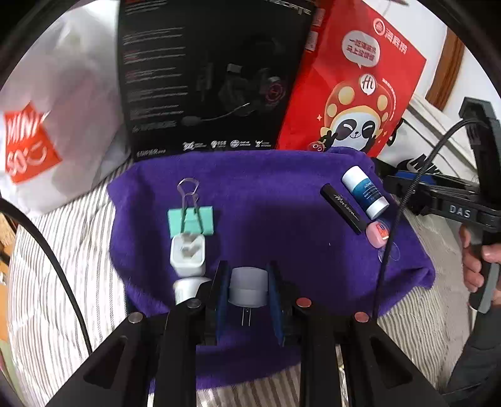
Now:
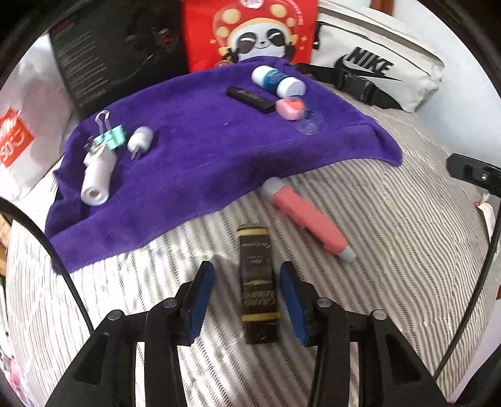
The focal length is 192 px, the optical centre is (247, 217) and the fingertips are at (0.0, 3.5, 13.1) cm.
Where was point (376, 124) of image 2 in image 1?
[432, 266]
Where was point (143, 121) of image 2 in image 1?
[227, 197]
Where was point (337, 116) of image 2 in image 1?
[406, 248]
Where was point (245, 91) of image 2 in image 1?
[341, 198]
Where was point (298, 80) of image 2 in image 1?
[388, 203]
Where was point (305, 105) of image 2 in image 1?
[388, 233]
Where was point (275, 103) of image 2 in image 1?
[367, 225]
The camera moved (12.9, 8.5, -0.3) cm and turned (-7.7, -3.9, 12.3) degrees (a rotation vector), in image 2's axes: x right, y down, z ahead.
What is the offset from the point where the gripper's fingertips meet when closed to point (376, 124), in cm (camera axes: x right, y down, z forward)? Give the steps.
In image 1: (432, 266)
Lens distortion: too large to triangulate
Estimated depth ≈ 15.0 cm
Right of the camera ≈ 13.5 cm
Down from the camera ≈ -9.7 cm
From the fingertips = (right, down, depth) - fingertips = (13.5, -9.7, 15.0) - (0.0, 3.5, 13.1) = (13.5, -13.2, 1.9) cm
If I closed now, would that point be between the fingertips? no
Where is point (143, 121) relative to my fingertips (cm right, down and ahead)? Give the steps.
In image 1: (227, 197)
Lens distortion: too large to triangulate
Estimated depth ≈ 20.8 cm
Right of the camera ≈ -14.0 cm
Down from the camera ≈ -13.0 cm
From the fingertips = (right, down, depth) - fingertips = (-14.0, -13.0, 20.8) - (0.0, 3.5, 13.1) = (-14.0, -16.5, 7.7) cm
If I closed now, would that point be between the fingertips? no
